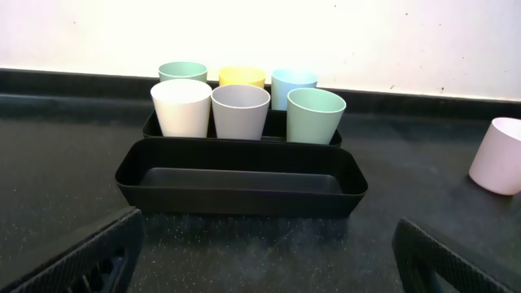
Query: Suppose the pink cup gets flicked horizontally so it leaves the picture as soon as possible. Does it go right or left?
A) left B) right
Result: B
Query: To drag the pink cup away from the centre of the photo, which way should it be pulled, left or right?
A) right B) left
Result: A
